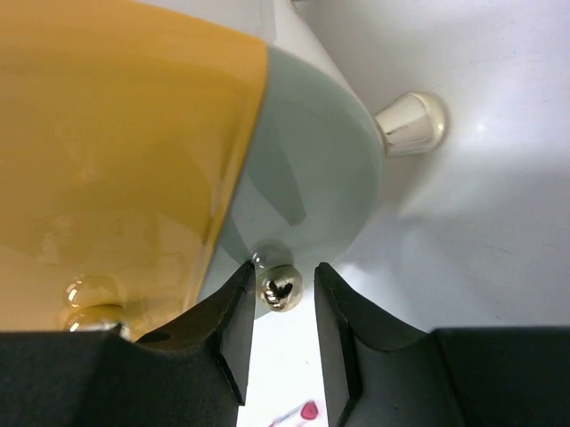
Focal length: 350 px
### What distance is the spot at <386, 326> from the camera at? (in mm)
80 millimeters

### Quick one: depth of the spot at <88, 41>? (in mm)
70 millimeters

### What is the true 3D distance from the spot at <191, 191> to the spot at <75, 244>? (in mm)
38 millimeters

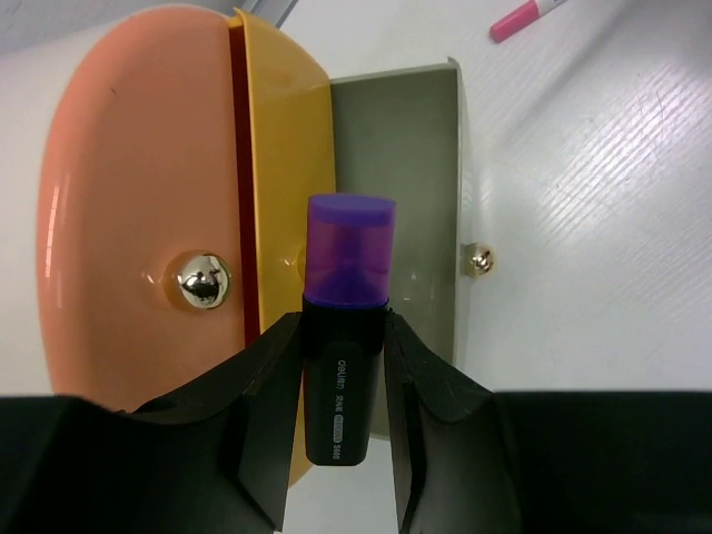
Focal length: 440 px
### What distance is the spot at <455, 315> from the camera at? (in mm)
248 millimeters

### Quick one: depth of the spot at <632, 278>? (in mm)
289 millimeters

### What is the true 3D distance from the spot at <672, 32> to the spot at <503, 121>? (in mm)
109 millimeters

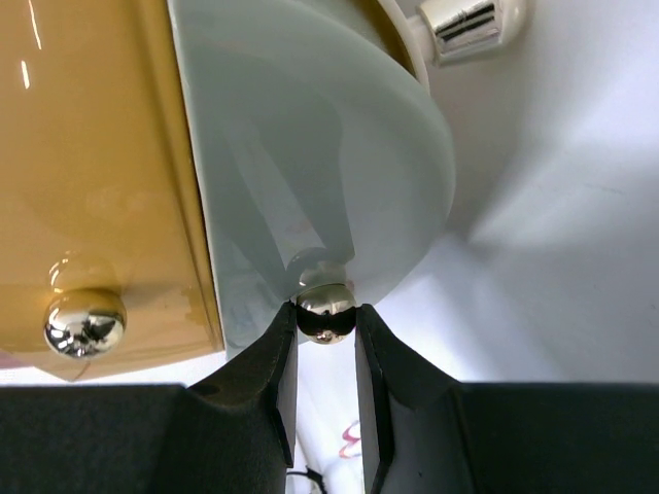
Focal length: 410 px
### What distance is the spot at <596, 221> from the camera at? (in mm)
104 millimeters

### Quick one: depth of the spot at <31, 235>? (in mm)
92 millimeters

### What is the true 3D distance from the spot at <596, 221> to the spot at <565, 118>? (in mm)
29 millimeters

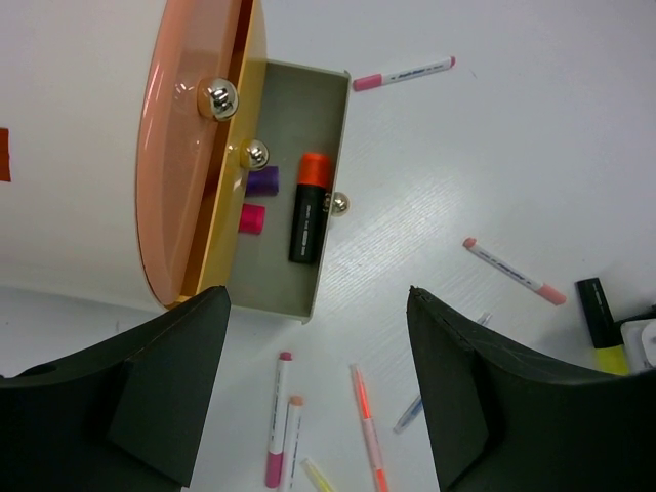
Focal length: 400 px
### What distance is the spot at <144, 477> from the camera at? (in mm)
86 millimeters

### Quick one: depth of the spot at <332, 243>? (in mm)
418 millimeters

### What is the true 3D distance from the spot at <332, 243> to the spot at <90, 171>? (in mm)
271 millimeters

